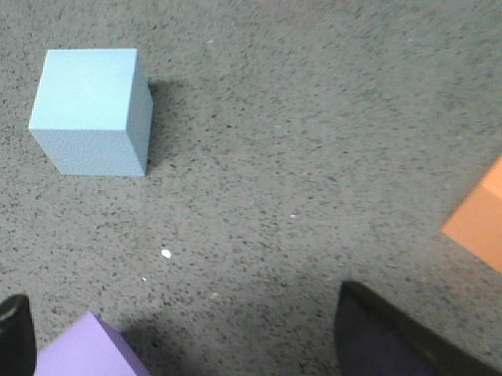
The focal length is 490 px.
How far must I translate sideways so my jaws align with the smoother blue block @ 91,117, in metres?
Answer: Something like 0.057 m left.
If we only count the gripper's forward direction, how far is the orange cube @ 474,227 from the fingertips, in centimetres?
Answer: 14.8 cm or so.
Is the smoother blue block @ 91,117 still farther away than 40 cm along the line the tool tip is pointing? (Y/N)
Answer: N
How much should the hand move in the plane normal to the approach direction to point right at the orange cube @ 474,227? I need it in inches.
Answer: Move the gripper 6.1 in right and 1.6 in down.
